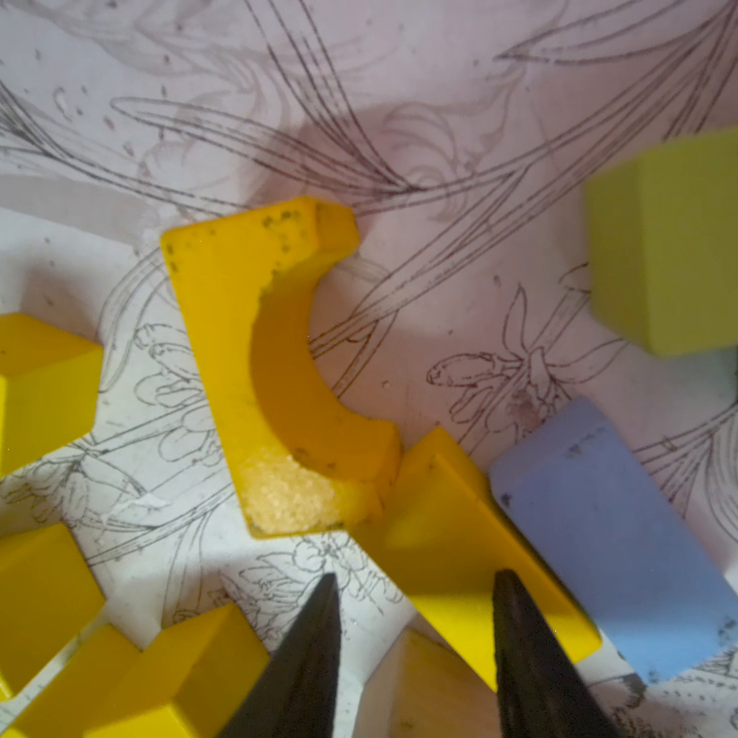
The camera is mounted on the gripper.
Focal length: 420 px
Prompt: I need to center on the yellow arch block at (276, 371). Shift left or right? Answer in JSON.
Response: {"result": "left"}

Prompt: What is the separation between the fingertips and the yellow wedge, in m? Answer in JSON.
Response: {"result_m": 0.017}

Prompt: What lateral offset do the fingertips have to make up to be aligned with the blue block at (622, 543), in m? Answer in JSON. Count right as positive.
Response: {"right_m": 0.045}

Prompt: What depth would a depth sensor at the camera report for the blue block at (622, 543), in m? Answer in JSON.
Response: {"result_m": 0.091}

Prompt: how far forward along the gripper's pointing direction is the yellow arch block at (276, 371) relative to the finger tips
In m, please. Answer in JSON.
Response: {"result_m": 0.012}

